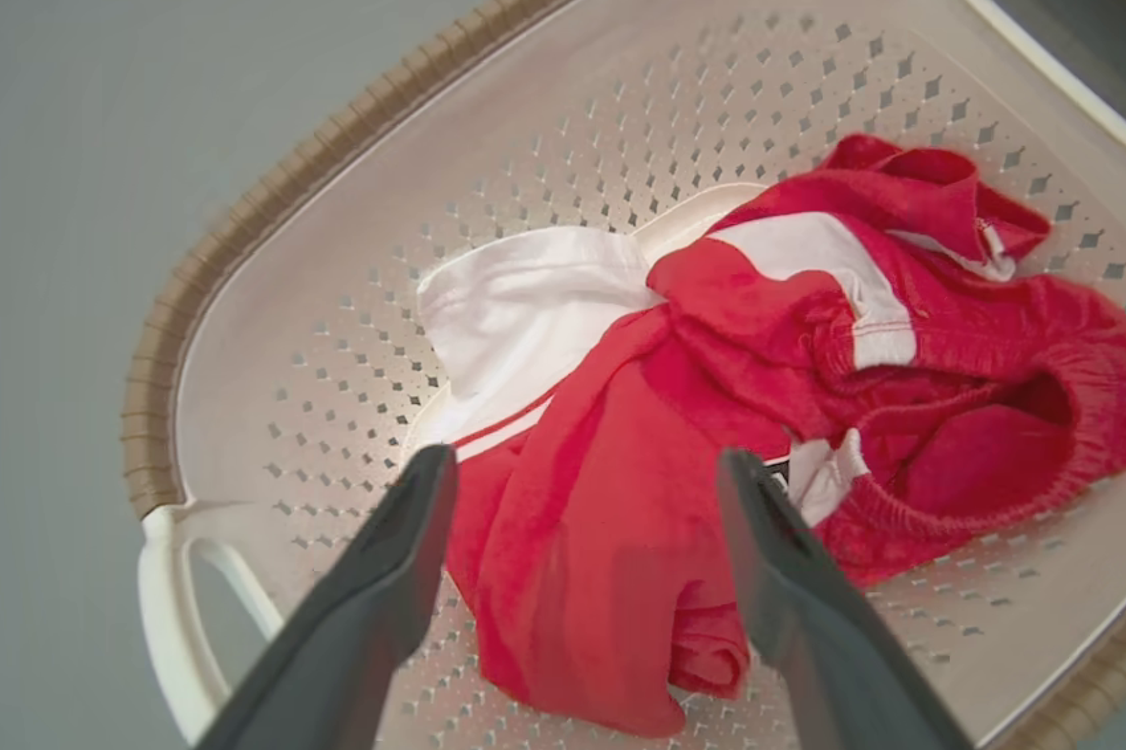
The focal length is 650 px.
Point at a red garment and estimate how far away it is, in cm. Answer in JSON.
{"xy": [966, 392], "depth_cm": 24.7}
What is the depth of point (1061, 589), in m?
0.184
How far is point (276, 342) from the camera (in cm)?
20.6
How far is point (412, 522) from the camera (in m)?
0.088
